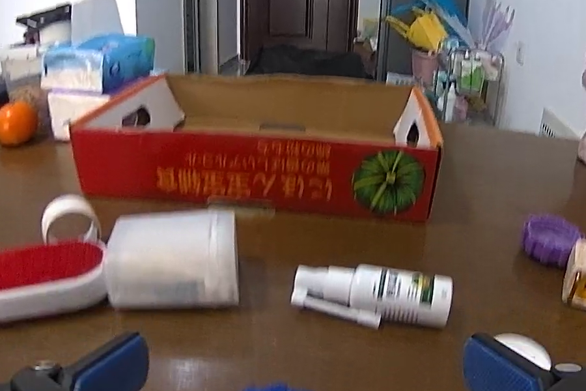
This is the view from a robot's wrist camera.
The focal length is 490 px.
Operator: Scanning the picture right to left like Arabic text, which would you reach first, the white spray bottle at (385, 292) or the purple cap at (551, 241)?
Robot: the purple cap
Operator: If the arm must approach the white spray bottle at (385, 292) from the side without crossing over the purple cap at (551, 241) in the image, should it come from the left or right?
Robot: left
